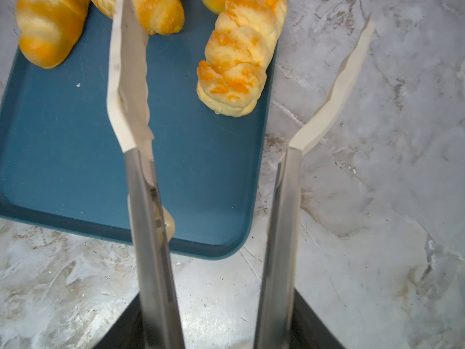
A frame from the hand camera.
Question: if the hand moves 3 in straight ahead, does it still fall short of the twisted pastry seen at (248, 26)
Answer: Yes

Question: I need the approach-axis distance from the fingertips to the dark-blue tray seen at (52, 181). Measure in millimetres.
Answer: 115 mm in the pointing direction.

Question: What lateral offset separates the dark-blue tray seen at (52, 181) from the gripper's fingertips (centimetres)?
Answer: About 16.6 cm to the left, I think.

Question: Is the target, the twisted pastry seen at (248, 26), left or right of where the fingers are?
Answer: Right, judging by the image.

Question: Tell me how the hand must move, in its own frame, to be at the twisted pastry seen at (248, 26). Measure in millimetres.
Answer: The gripper should go 29 mm to the right, 117 mm up and 141 mm forward.

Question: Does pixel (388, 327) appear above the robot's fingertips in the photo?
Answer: No.

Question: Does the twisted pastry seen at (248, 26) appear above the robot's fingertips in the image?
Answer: Yes.

